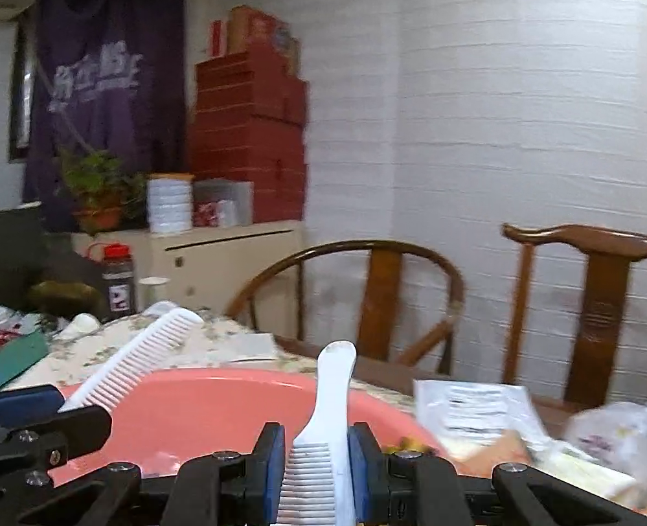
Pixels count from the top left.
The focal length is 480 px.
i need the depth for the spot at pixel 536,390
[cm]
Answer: About 135.6 cm.
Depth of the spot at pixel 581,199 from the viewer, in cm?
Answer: 125.6 cm, roughly.
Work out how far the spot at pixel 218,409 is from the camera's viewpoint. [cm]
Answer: Roughly 42.8 cm from the viewpoint.
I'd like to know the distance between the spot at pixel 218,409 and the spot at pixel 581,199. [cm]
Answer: ~122.3 cm
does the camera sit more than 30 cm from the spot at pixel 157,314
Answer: Yep.
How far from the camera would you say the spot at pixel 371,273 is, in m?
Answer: Close to 1.550 m.
